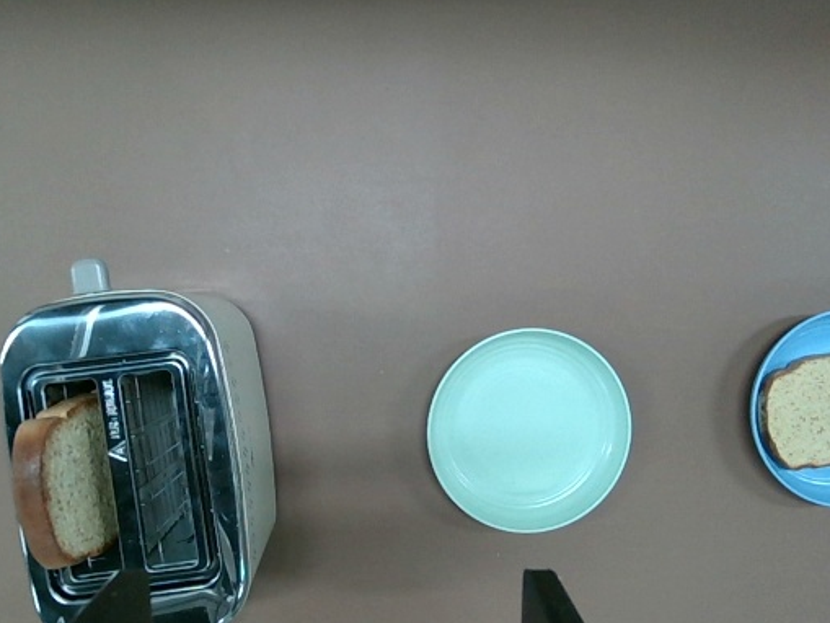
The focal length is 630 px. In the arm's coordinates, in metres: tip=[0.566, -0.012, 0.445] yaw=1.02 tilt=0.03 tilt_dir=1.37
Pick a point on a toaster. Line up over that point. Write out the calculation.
Toaster: at (219, 436)
Going straight down, the gripper lands at: (355, 372)
Gap right in the picture ~ -0.091 m
Gap up in the picture ~ -0.020 m
Picture right, in the arm's axes = (cos(yaw), sin(yaw)) = (cos(1.02), sin(1.02)) = (0.523, 0.852)
Picture up, in the arm's axes = (-sin(yaw), cos(yaw)) = (-0.852, 0.523)
Move = gap right * picture right + gap up * picture up = -0.091 * (0.523, 0.852) + (-0.020) * (-0.852, 0.523) = (-0.031, -0.088) m
Goal = tip + move = (0.566, -0.012) + (-0.031, -0.088) = (0.535, -0.100) m
Length of the move = sqrt((-0.031)**2 + (-0.088)**2) = 0.093 m
Already lined up (within 0.02 m)? 0.093 >= 0.02, so no
